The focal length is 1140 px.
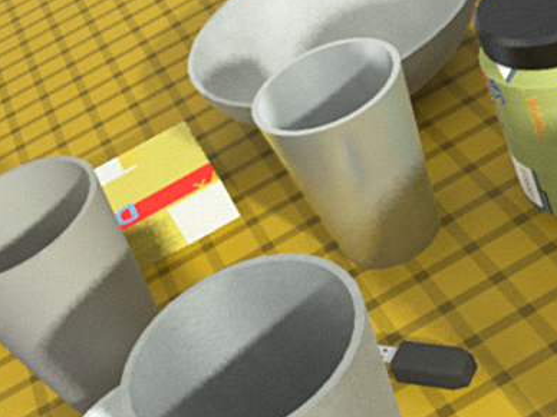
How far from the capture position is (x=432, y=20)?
652 mm

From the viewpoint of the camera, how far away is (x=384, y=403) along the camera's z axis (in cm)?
34.7

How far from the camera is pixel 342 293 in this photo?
359 mm

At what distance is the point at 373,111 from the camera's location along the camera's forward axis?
46.3 centimetres

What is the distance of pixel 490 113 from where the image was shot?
578mm

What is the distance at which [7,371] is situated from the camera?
1.884 feet

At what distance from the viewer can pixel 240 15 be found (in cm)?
68.8

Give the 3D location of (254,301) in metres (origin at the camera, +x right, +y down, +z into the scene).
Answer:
(-0.008, 0.031, 0.384)

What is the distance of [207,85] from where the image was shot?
2.105 feet

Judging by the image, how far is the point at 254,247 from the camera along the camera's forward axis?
1.875 feet
